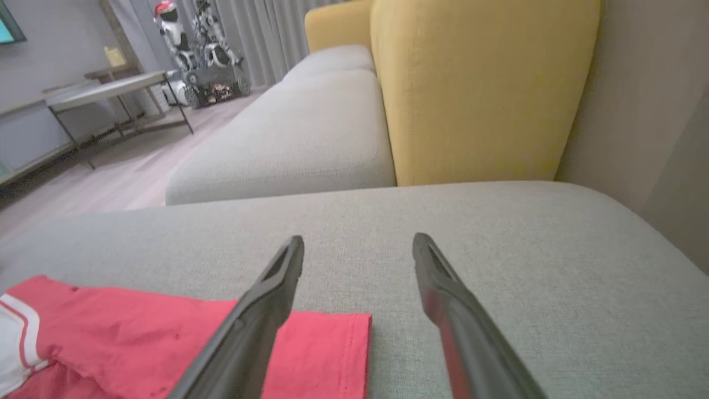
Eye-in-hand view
As seen in the photo, which lies farther from the camera: point (139, 366) or point (109, 128)? Return JSON.

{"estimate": "point (109, 128)"}

As seen in the photo, which lies farther from the camera: point (123, 85) or point (101, 132)? Return JSON.

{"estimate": "point (101, 132)"}

As seen in the photo, which lies farther from the camera: point (298, 230) or point (437, 76)? Return JSON.

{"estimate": "point (437, 76)"}

Report the depth value at point (605, 126). [millimeters] Return JSON.

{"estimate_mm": 412}

how far apart point (139, 366) and point (101, 132)
[millimeters] Return JSON.

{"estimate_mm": 2984}

how far point (109, 128) from point (437, 76)
[millimeters] Return JSON.

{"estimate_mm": 3074}

how far is it point (123, 85) to point (298, 230)
[millimeters] Return JSON.

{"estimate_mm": 2191}

